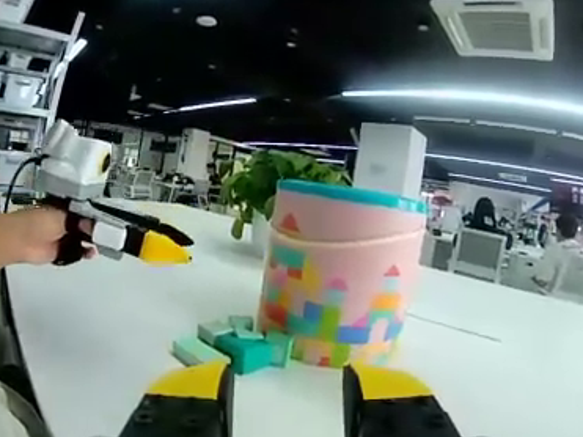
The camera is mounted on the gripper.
Operator: Okay, the spot at column 453, row 63 versus the spot at column 436, row 107: which one's closer to the camera? Answer in a sentence.
Robot: Pretty sure it's the spot at column 453, row 63.
Operator: Camera distance of the green blocks at column 238, row 348? Answer in a sentence.
Robot: That's 0.31 meters.
Operator: What's the spatial distance between the green blocks at column 238, row 348 and the spot at column 436, row 107? Tell me briefly.
Robot: Straight line: 5.10 meters.
Operator: Is the spot at column 87, row 368 more than 0.5 meters from where the picture was taken? Return a boolean.
Robot: False
Operator: Which is nearer in depth, the spot at column 484, row 82 or the spot at column 275, row 275? Answer in a sentence.
Robot: The spot at column 275, row 275 is closest.
